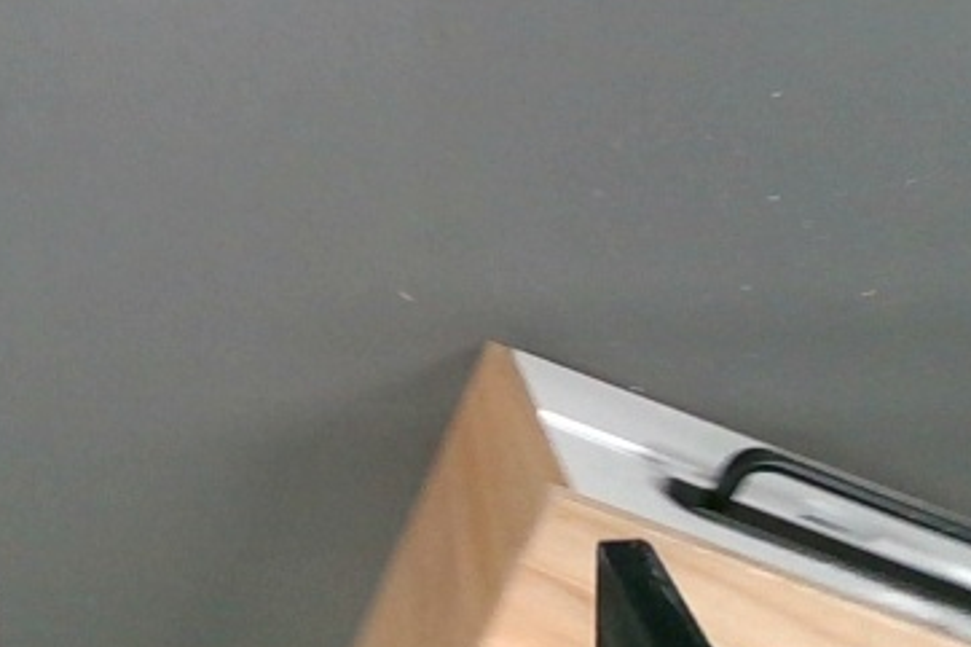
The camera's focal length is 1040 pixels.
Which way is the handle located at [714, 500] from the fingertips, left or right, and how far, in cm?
16 centimeters to the right
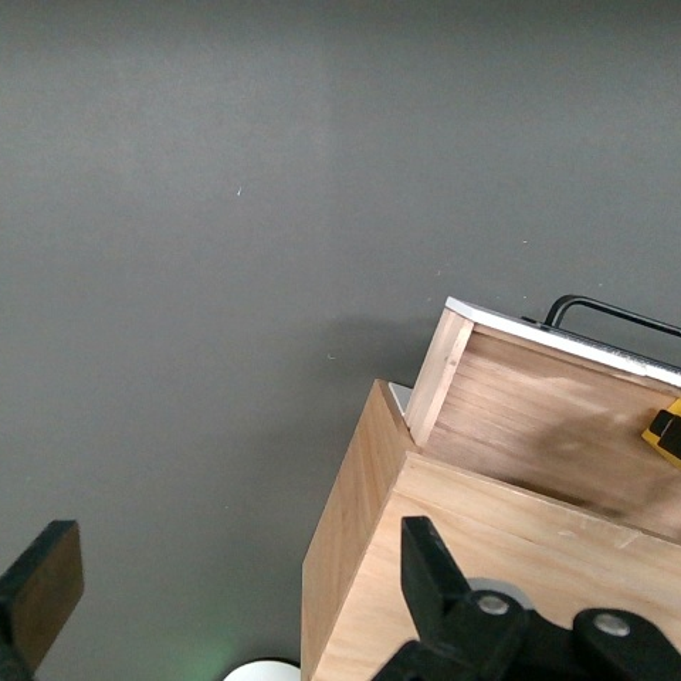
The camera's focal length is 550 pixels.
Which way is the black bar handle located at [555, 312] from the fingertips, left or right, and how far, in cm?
24 centimeters to the right
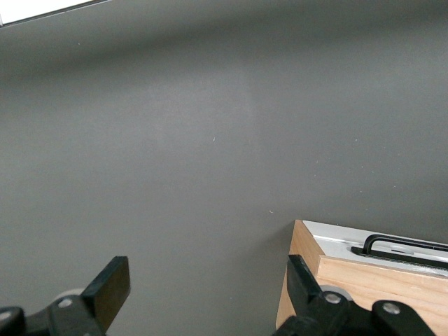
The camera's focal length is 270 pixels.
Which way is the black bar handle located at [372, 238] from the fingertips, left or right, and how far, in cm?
25 centimeters to the right
